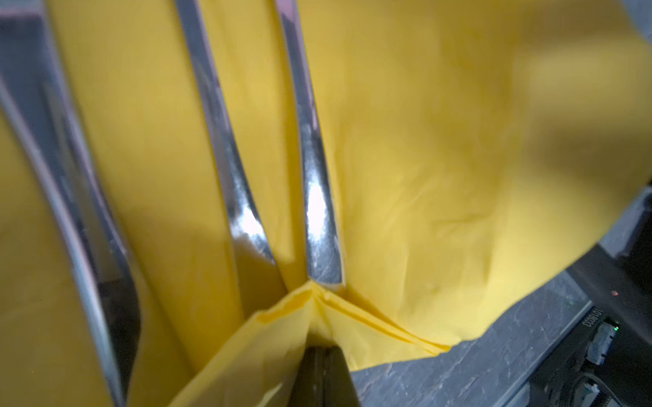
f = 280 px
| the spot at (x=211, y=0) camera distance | 60 mm |
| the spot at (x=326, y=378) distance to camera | 78 mm |
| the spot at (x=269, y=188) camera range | 75 mm |
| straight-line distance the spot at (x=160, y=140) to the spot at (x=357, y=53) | 53 mm |
